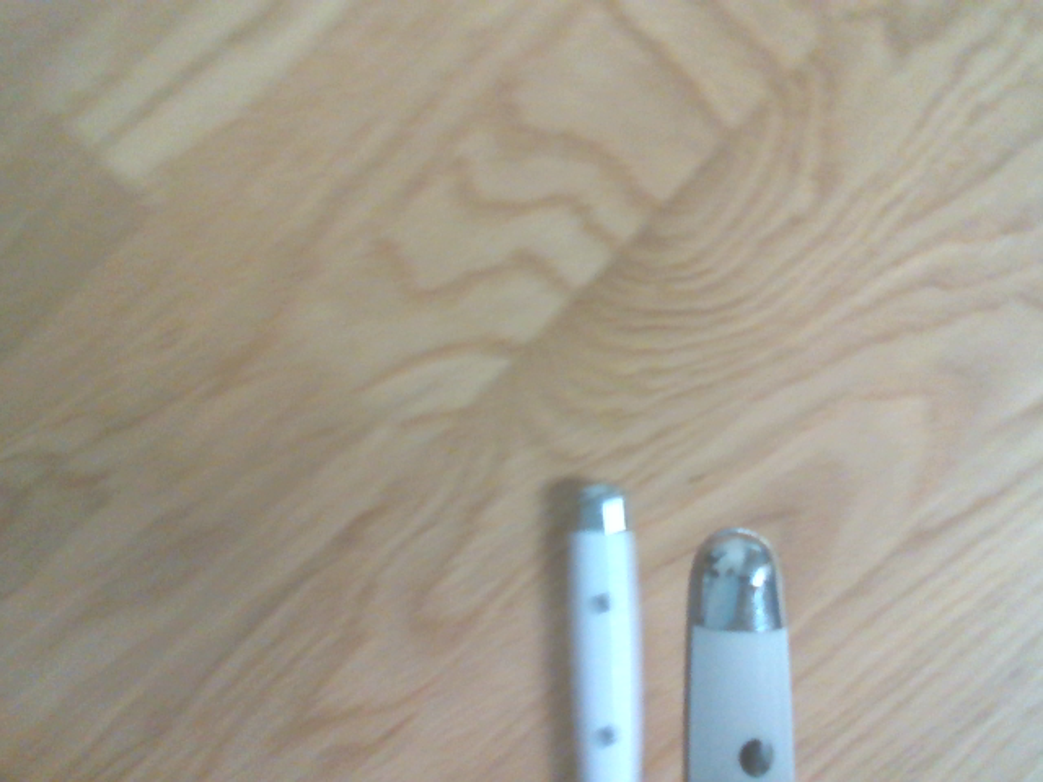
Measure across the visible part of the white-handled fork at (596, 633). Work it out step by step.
Physical span: about 1.9 cm
Endpoints: (569, 634), (641, 632)
Apparent span = sqrt((641 - 569)^2 + (634 - 632)^2) = 72 px
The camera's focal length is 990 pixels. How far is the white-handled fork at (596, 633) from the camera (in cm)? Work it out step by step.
Depth = focal length * physical span / apparent span = 990 * 1.9 / 72 = 26.1 cm
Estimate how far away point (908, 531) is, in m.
0.274
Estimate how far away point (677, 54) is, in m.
0.289
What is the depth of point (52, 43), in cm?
28.4
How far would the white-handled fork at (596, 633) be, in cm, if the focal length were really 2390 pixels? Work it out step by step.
Depth = focal length * physical span / apparent span = 2390 * 1.9 / 72 = 63.1 cm
